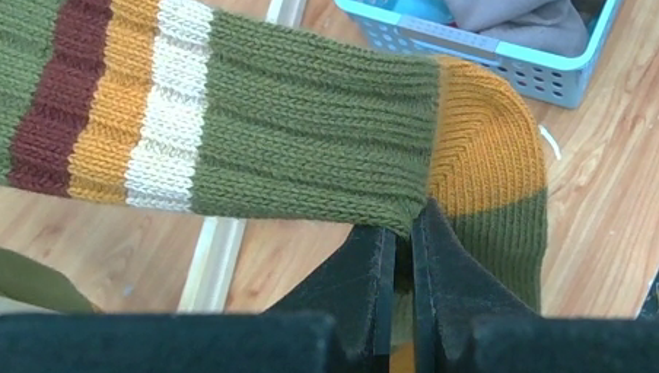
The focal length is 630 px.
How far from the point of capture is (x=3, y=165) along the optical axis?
14.9 cm

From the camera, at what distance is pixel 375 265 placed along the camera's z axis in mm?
99

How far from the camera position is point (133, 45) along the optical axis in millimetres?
150

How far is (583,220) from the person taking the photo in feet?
1.463

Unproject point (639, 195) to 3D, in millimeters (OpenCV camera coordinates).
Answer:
(228, 8, 439)

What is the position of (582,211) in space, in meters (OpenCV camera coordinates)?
(0.187, 0.019, 0.449)

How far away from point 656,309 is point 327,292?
15.65 inches

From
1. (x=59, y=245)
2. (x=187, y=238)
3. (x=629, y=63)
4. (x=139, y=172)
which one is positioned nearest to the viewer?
(x=139, y=172)

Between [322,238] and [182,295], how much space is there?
122 mm

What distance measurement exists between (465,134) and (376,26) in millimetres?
362

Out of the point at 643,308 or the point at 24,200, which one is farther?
the point at 24,200

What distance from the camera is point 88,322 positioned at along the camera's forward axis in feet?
0.122

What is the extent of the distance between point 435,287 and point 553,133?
42.5cm

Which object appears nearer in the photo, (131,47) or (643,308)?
(131,47)

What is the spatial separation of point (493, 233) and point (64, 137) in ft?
0.332

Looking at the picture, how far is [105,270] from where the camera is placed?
0.562 metres

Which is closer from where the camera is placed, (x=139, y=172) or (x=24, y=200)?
(x=139, y=172)

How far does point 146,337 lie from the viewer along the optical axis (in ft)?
0.118

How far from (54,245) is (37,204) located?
0.050m

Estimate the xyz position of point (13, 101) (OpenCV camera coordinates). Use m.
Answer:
(-0.071, -0.020, 0.151)

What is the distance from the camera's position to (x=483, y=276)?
9.4 centimetres

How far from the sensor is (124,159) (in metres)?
0.144

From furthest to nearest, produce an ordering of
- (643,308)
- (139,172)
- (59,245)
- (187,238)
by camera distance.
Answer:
(59,245), (187,238), (643,308), (139,172)
